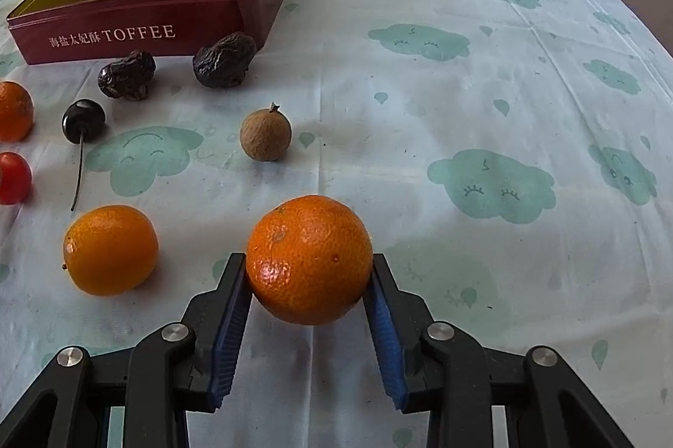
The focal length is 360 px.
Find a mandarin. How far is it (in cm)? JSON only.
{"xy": [308, 258], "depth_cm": 9.5}
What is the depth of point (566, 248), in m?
0.139
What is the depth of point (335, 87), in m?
0.203
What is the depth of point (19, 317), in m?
0.122
